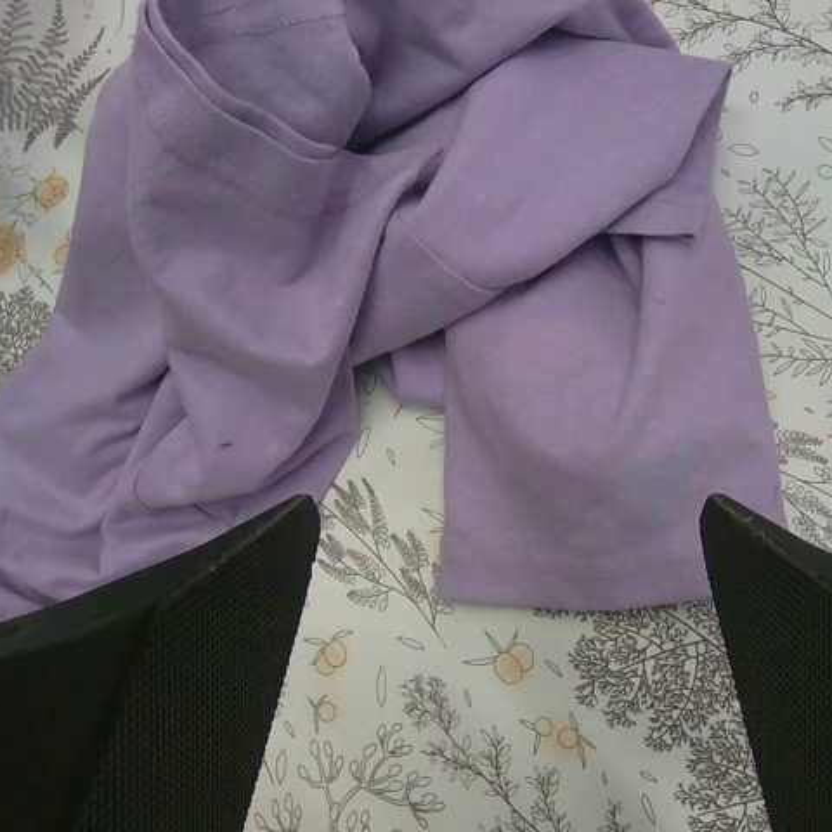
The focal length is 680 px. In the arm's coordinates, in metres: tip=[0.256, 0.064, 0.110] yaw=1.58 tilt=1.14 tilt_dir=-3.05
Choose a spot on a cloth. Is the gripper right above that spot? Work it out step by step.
Cloth: pixel (441, 181)
Spot straight below the gripper: (558, 545)
Offset right in the image ≈ -0.028 m
Offset up in the image ≈ 0.109 m
Image right, in the arm's axes = (cos(yaw), sin(yaw)) = (cos(1.58), sin(1.58)) = (-0.009, 1.000)
Image up, in the arm's axes = (-sin(yaw), cos(yaw)) = (-1.000, -0.009)
Move = offset right × image right + offset up × image up = -0.028 × (-0.009, 1.000) + 0.109 × (-1.000, -0.009) = (-0.109, -0.029) m
Target = tip + move = (0.256, 0.064) + (-0.109, -0.029) = (0.147, 0.035) m
Length of the move = √((-0.109)² + (-0.029)²) = 0.113 m
Lined up (within 0.02 m)? 0.113 ≥ 0.02, so no
